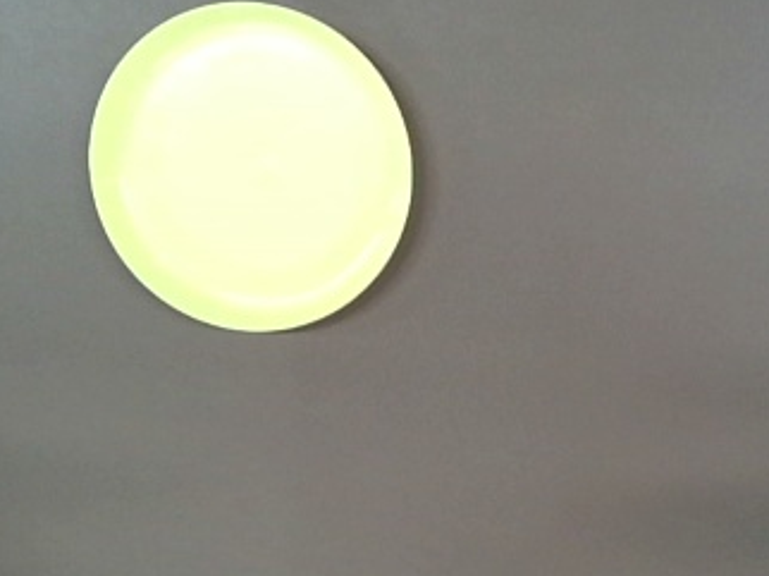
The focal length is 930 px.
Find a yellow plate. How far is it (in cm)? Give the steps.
Position in the image: (251, 166)
Opposite edges: (133, 48), (367, 283)
Apparent size = √((367 - 133)² + (283 - 48)²) = 332 px
Actual size ≈ 18.5 cm
Distance = focal length · actual size / apparent size = 930 · 18.5 / 332 = 51.8 cm
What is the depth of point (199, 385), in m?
0.573
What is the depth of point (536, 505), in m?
0.590
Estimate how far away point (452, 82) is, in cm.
53.2
